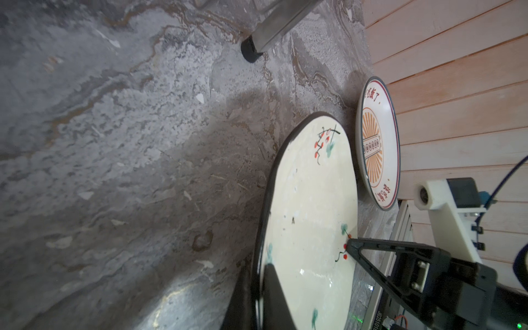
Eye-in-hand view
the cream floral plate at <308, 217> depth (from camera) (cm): 15.5
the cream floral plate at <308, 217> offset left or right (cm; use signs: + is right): 4.1
